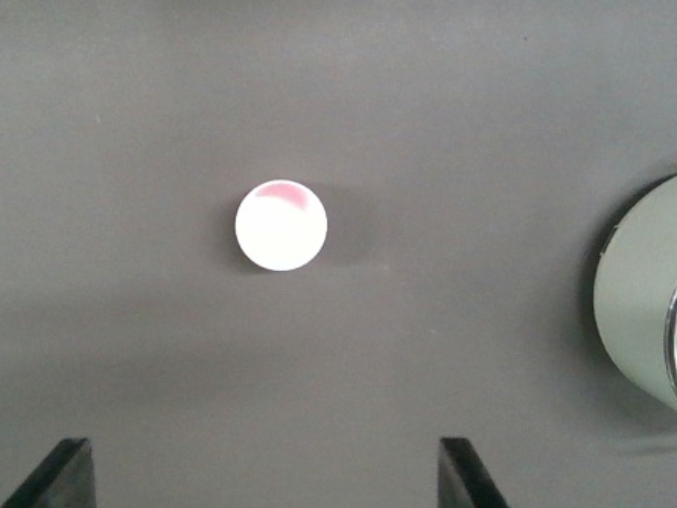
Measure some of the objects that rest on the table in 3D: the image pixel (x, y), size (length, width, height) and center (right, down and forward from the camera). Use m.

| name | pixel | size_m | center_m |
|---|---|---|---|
| white round object | [279, 225] | [0.082, 0.080, 0.028] | [-0.054, -0.028, 0.557] |

